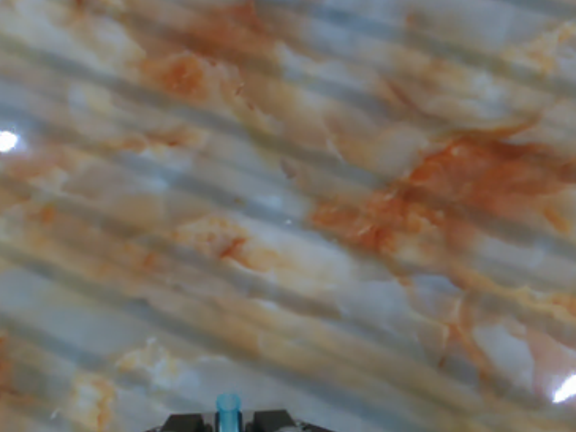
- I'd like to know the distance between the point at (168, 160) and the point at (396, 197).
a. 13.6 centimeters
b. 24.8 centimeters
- a
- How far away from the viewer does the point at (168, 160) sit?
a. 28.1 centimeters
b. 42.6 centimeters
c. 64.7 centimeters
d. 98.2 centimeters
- b
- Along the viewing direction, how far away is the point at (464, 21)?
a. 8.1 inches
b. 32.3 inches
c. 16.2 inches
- c
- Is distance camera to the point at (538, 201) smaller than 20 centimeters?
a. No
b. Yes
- a
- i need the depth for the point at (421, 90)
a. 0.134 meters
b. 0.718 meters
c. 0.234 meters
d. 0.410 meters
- d
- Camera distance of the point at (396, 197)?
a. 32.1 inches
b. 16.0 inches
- b
